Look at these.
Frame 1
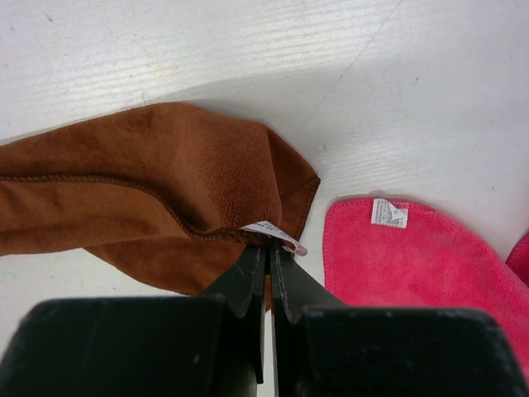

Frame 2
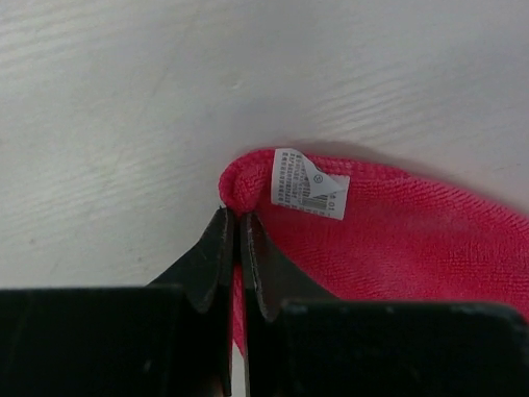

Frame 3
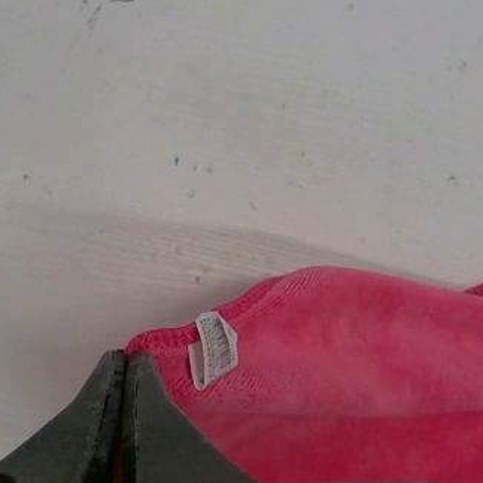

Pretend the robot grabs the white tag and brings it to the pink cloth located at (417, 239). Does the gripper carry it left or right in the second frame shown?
right
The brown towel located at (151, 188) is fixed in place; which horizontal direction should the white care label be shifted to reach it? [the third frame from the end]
left
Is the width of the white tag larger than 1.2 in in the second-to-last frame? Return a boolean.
False
